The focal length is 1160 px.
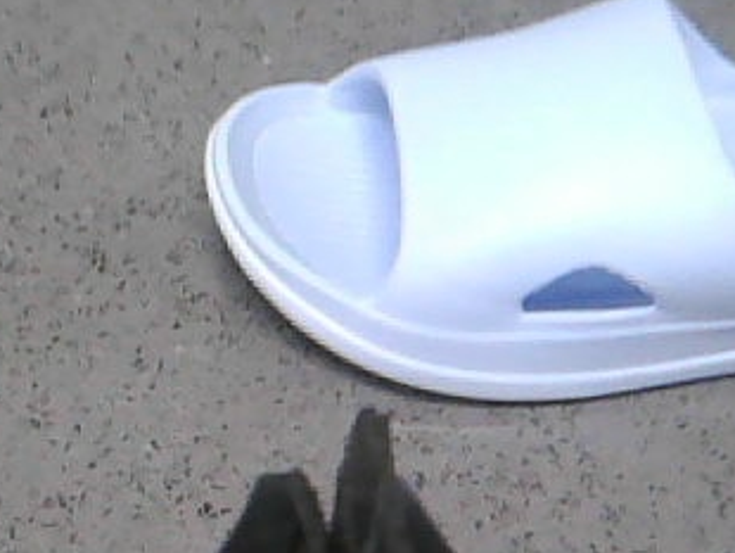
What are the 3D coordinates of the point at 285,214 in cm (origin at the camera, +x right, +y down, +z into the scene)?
(-2.1, -1.6, 29.8)

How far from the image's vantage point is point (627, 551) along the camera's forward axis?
26.2 centimetres

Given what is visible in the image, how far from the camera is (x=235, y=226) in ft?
0.949

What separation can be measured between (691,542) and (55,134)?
210 millimetres

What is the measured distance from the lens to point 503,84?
0.290m

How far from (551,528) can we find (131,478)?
0.097m

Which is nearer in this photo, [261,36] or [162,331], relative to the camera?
[162,331]

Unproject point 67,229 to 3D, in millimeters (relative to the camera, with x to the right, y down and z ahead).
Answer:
(-82, -13, 318)

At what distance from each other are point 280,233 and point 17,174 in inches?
3.51

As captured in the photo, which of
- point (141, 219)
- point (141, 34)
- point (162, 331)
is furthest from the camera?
point (141, 34)

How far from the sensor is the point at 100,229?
0.319 metres

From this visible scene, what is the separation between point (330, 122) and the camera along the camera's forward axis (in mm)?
325

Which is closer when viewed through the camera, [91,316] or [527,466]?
[527,466]

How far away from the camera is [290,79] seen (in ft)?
1.191

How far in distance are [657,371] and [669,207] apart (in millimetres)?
43

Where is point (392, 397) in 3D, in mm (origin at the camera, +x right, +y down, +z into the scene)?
(6, 30, 287)

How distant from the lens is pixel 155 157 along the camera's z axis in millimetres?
338

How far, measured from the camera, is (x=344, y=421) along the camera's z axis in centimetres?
28.2

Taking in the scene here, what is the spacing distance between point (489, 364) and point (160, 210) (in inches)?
4.21

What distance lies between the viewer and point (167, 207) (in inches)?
12.82

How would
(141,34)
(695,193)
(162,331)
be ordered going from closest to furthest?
1. (695,193)
2. (162,331)
3. (141,34)

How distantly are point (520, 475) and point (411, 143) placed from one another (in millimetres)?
85

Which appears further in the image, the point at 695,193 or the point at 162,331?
the point at 162,331
